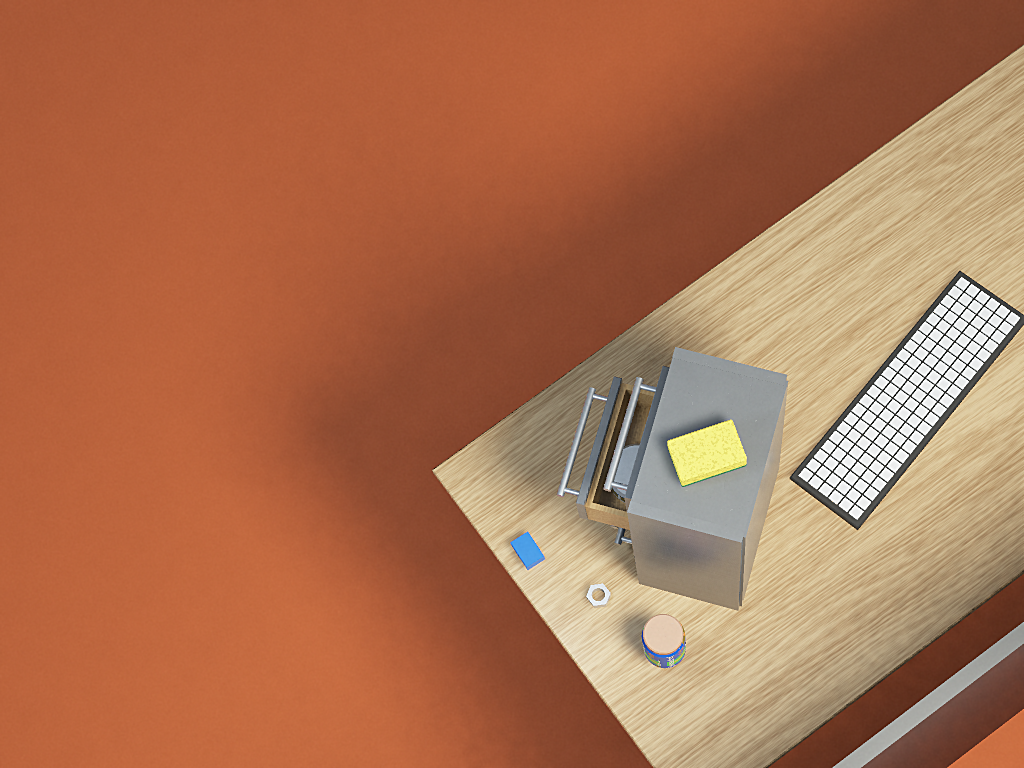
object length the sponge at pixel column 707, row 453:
9 centimeters
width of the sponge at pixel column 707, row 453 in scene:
6 centimeters
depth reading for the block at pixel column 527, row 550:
301 centimeters
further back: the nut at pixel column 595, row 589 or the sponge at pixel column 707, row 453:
the nut
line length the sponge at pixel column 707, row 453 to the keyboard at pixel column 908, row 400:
57 centimeters
